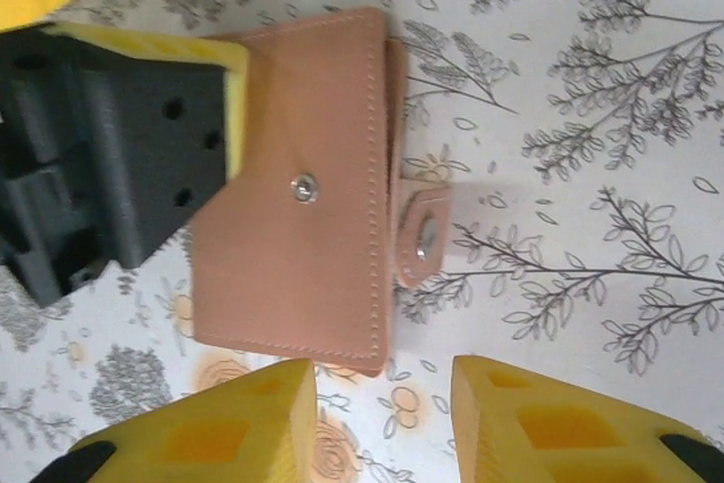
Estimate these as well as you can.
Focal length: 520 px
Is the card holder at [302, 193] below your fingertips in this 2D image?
No.
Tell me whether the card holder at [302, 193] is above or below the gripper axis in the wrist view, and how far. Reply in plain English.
I'd say 0.4 centimetres up.
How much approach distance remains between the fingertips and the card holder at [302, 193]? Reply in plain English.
Still 7.1 centimetres.
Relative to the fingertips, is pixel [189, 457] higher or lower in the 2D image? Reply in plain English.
Pixel [189, 457] is lower in the 2D image.
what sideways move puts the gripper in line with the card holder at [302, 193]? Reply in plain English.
That's 2.3 centimetres left.
